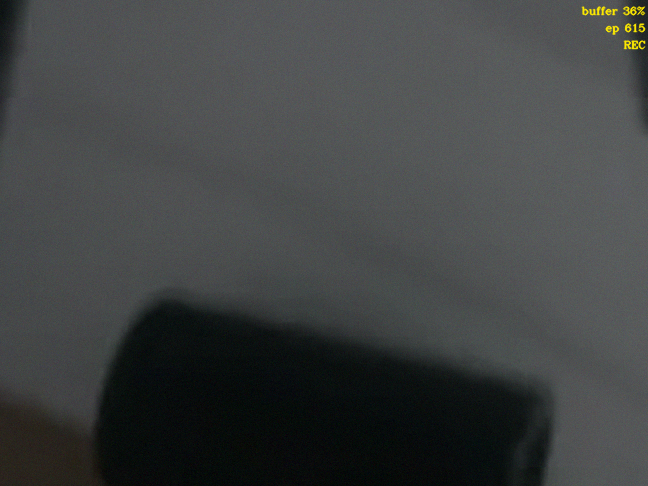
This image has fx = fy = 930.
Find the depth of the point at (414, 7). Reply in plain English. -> From where the picture was taken, the point at (414, 7) is about 172 millimeters away.
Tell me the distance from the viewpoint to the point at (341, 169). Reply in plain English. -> Relative to the camera, the point at (341, 169) sits at a depth of 173 millimeters.
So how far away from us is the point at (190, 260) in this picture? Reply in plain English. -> The point at (190, 260) sits 176 millimeters from the camera.
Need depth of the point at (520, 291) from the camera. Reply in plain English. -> The point at (520, 291) appears at a camera distance of 169 millimeters.
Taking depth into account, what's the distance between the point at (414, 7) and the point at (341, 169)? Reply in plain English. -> Taking depth into account, the point at (414, 7) and the point at (341, 169) are 32 millimeters apart.
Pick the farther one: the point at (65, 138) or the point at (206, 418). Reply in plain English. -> As for the point at (65, 138) and the point at (206, 418), the farther away is the point at (65, 138).
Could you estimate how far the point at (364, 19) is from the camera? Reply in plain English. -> The distance between the camera and the point at (364, 19) comes out to 173 millimeters.
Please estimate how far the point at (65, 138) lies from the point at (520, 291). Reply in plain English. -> In the real scene, the point at (65, 138) and the point at (520, 291) are separated by 87 millimeters, point to point.
